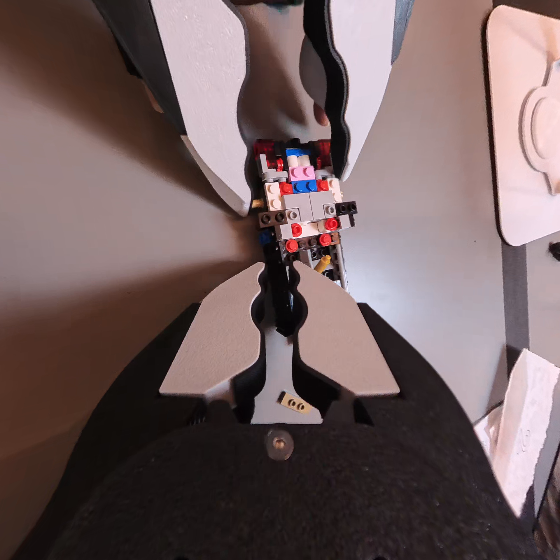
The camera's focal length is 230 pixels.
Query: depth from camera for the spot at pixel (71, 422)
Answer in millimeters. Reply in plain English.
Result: The spot at pixel (71, 422) lies at roughly 119 mm from the camera.
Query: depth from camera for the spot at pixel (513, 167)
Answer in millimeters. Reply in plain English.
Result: The spot at pixel (513, 167) lies at roughly 242 mm from the camera.
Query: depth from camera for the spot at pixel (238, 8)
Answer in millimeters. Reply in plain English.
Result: The spot at pixel (238, 8) lies at roughly 138 mm from the camera.
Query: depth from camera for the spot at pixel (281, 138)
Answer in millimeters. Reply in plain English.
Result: The spot at pixel (281, 138) lies at roughly 152 mm from the camera.
